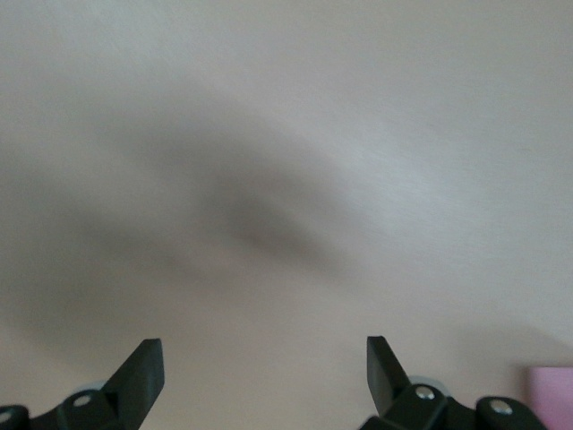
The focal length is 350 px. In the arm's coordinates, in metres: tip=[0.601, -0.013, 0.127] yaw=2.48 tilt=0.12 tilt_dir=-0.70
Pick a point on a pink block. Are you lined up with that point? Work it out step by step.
Pink block: pixel (550, 382)
Spot straight below the gripper: (292, 270)
Error right in the image: about 0.210 m
Error up in the image: about -0.091 m
Image right, in the arm's axes = (cos(yaw), sin(yaw)) = (cos(2.48), sin(2.48)) = (-0.789, 0.614)
Image up, in the arm's axes = (-sin(yaw), cos(yaw)) = (-0.614, -0.789)
Move = error right * image right + error up * image up = 0.210 * (-0.789, 0.614) + (-0.091) * (-0.614, -0.789) = (-0.110, 0.201) m
Goal = tip + move = (0.601, -0.013) + (-0.110, 0.201) = (0.491, 0.188) m
Distance to move = sqrt((-0.110)^2 + 0.201^2) = 0.229 m
Lined up (within 0.02 m)? 0.229 >= 0.02, so no
